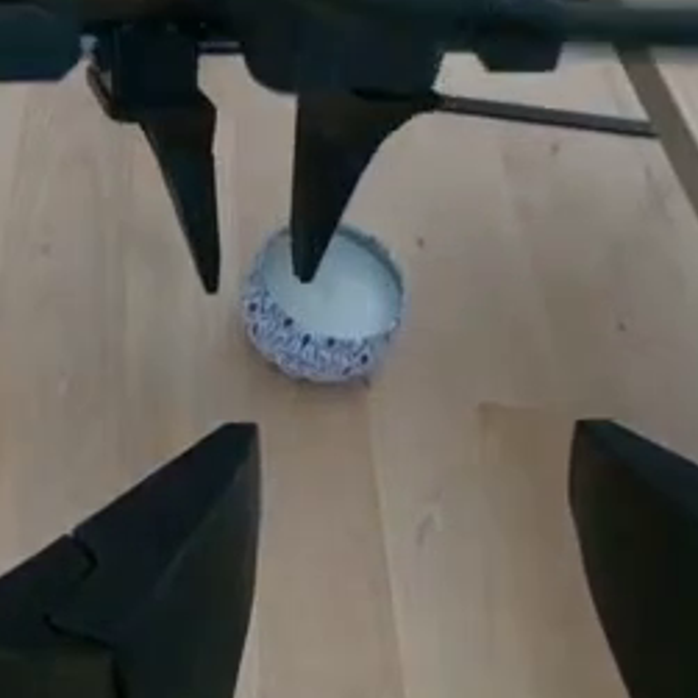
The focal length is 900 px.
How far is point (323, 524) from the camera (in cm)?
31.6
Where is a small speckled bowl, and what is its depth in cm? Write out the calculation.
Location: (323, 312)
Edges: (243, 304), (404, 304)
Apparent size = 404 - 243 = 161 px
Actual size ≈ 6.0 cm
Distance = focal length · actual size / apparent size = 900 · 6.0 / 161 = 33.5 cm
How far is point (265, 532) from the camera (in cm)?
30.8
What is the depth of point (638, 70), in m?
0.287
